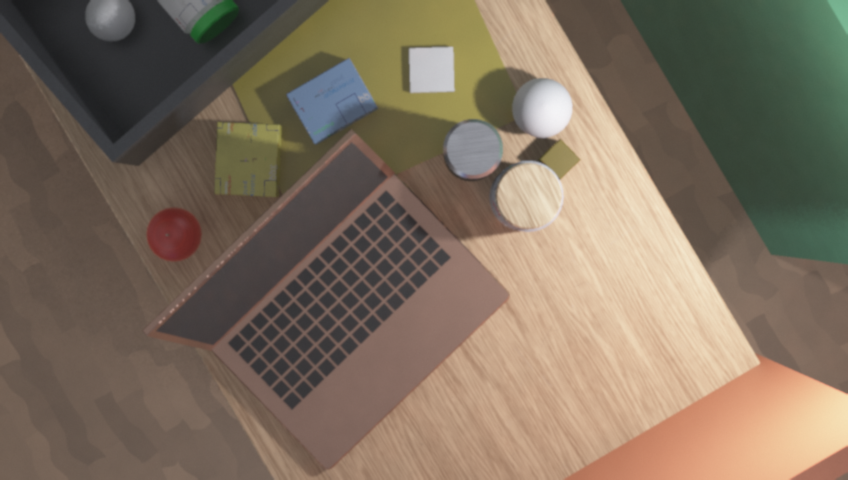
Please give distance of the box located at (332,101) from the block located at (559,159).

Roughly 0.27 meters.

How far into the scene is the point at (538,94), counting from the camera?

Roughly 1.44 meters.

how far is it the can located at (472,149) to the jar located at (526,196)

Roughly 0.08 meters.

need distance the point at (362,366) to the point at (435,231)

Roughly 0.18 meters.

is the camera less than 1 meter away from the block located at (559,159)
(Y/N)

N.

